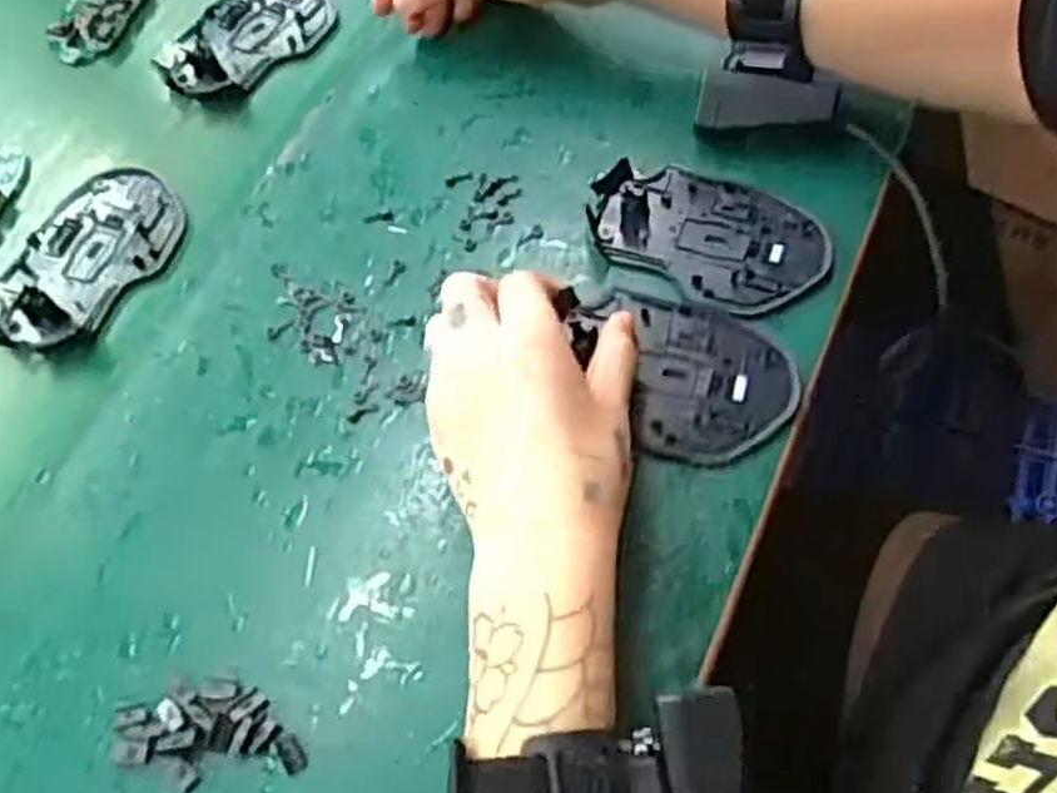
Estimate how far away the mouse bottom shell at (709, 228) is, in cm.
47.5
